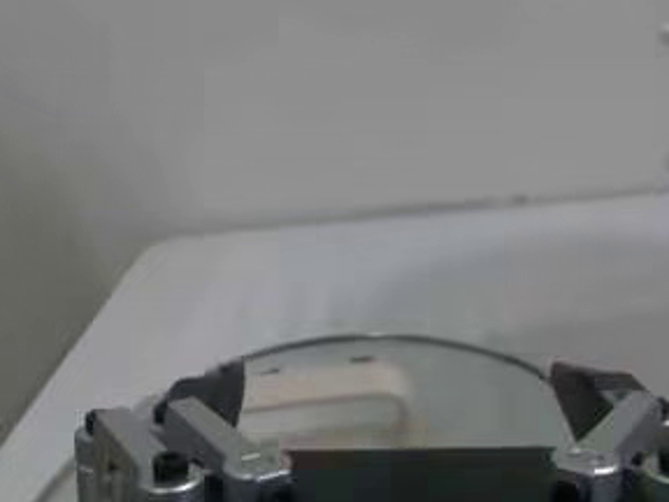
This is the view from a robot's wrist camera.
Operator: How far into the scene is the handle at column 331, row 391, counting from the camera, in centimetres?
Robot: 31.4 cm
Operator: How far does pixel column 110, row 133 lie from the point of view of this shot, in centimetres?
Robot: 65.5 cm
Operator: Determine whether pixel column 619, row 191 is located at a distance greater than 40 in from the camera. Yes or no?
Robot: no
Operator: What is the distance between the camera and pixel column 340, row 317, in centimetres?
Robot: 51.8 cm
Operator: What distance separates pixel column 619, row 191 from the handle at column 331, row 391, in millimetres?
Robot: 426 mm
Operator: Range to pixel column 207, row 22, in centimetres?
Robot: 60.7 cm
